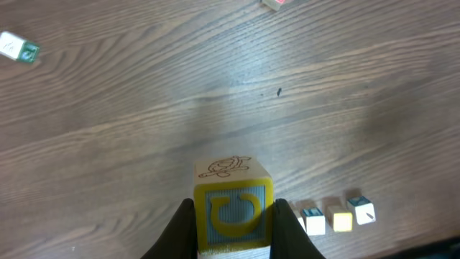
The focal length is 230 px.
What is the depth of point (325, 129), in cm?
38.8
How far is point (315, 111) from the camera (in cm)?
38.3
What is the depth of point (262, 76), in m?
0.37
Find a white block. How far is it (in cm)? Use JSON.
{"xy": [315, 219], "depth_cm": 37.6}
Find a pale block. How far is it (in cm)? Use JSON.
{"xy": [339, 215], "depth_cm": 37.7}
